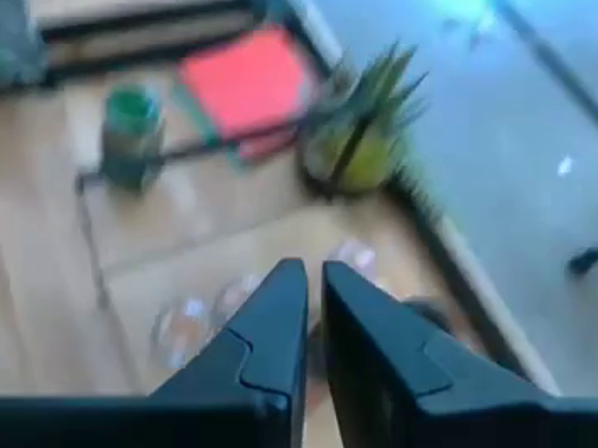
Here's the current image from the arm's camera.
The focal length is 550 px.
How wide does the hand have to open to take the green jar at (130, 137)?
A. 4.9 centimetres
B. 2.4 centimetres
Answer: A
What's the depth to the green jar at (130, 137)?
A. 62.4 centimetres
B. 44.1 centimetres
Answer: B
